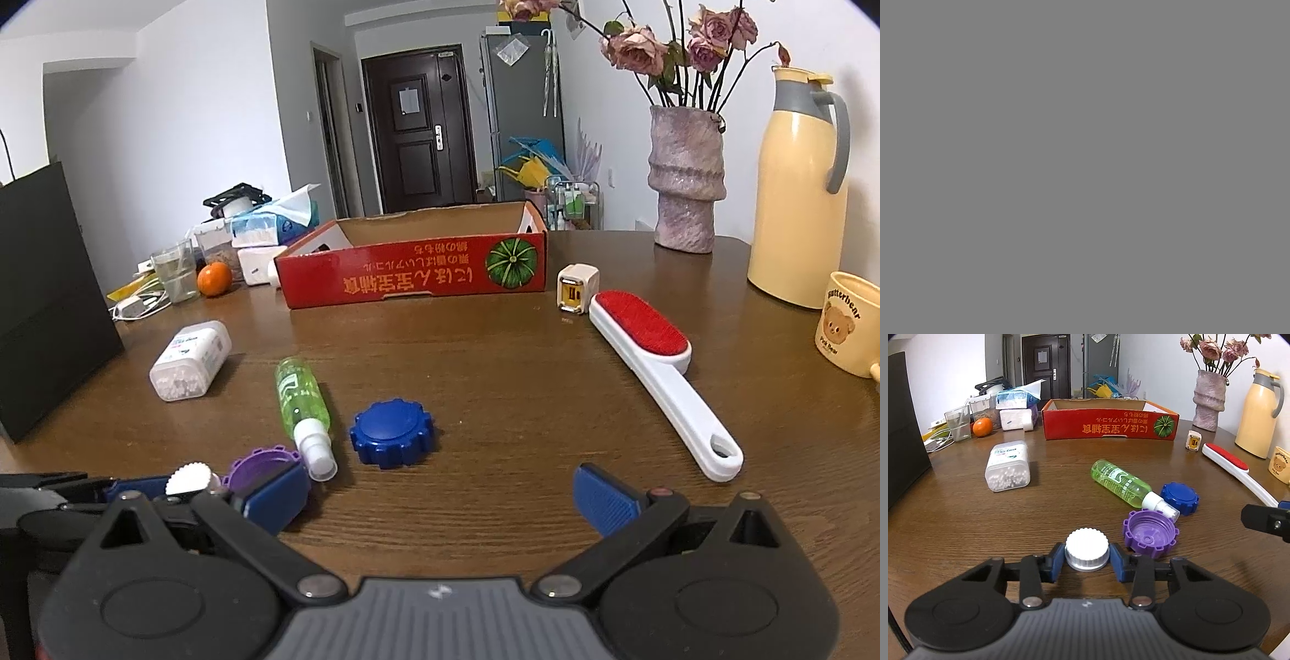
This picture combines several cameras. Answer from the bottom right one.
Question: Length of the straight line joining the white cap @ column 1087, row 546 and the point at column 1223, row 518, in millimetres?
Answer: Roughly 192 mm.

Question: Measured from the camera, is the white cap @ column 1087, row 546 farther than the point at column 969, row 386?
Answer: no

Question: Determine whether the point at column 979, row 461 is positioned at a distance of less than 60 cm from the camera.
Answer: yes

